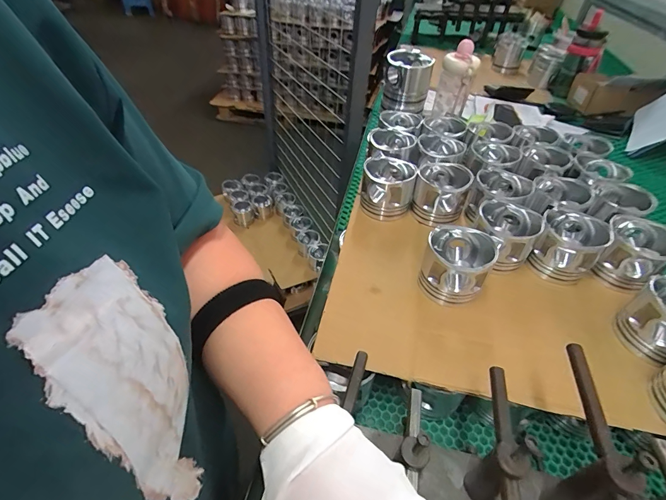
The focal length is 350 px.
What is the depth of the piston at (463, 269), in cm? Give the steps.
Edge pixels: (421, 263), (495, 263)
Real size ≈ 9.7 cm
Size in the image = 495 − 421 = 74 px
Distance = focal length × real size / size in the image = 350 × 9.7 / 74 = 45.9 cm
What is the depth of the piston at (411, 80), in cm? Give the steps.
Edge pixels: (408, 47), (408, 112)
Real size ≈ 16.1 cm
Size in the image = 112 − 47 = 65 px
Distance = focal length × real size / size in the image = 350 × 16.1 / 65 = 86.7 cm
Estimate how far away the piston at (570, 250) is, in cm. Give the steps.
Edge pixels: (583, 213), (556, 281)
Real size ≈ 10.3 cm
Size in the image = √((583 − 556)² + (281 − 213)²) = 73 px
Distance = focal length × real size / size in the image = 350 × 10.3 / 73 = 49.4 cm
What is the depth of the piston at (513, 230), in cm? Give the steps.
Edge pixels: (502, 199), (502, 271)
Real size ≈ 10.4 cm
Size in the image = 271 − 199 = 72 px
Distance = focal length × real size / size in the image = 350 × 10.4 / 72 = 50.6 cm
